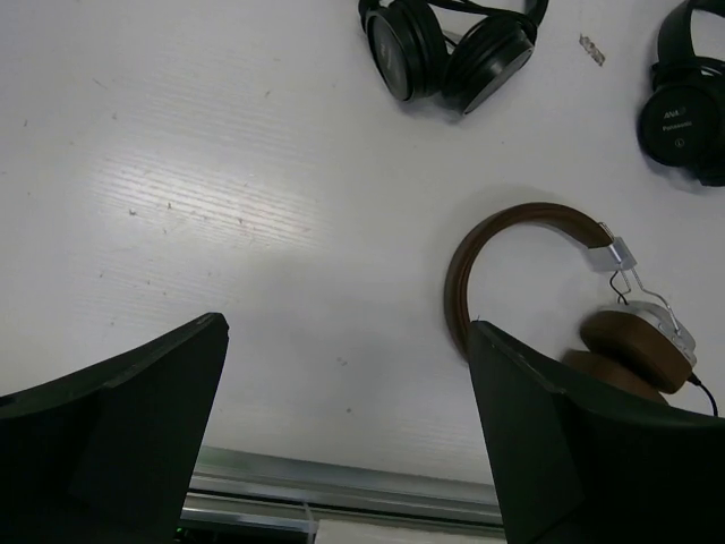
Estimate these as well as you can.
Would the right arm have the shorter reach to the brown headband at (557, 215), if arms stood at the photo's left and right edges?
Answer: yes
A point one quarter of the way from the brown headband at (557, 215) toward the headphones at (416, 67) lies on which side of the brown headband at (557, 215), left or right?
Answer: left
